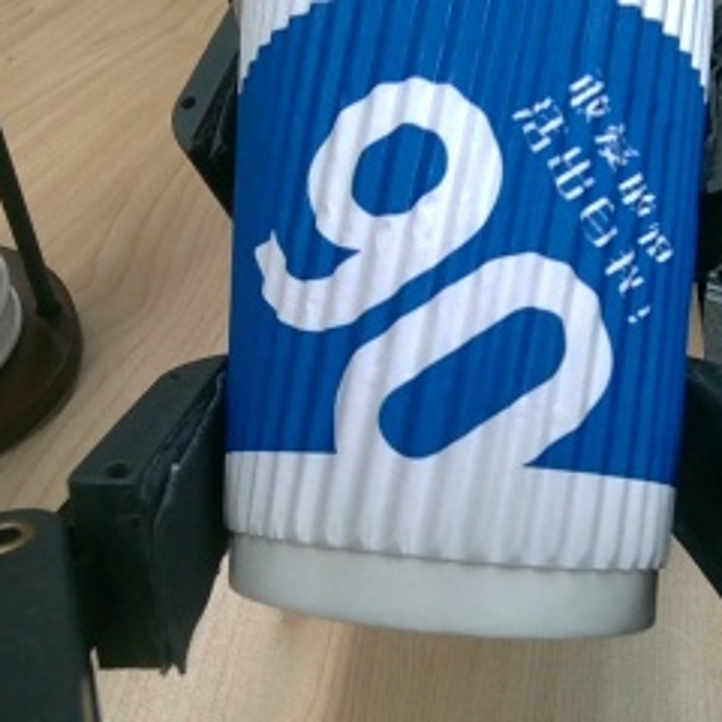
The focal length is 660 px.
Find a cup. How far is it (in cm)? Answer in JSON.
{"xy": [464, 218], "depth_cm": 6.6}
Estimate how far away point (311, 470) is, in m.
0.07
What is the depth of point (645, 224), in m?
0.07
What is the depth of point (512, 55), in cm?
6.6
